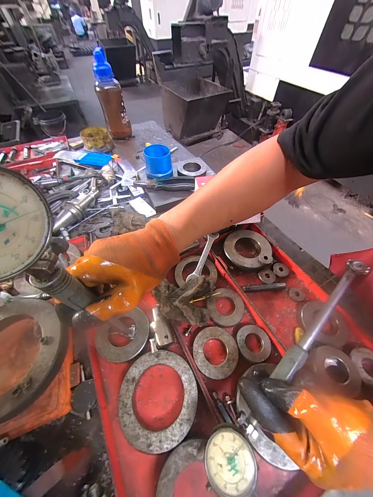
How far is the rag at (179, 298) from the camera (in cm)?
34.4
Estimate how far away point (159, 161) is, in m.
0.54
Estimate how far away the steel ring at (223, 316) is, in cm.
35.5
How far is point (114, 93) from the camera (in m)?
0.69
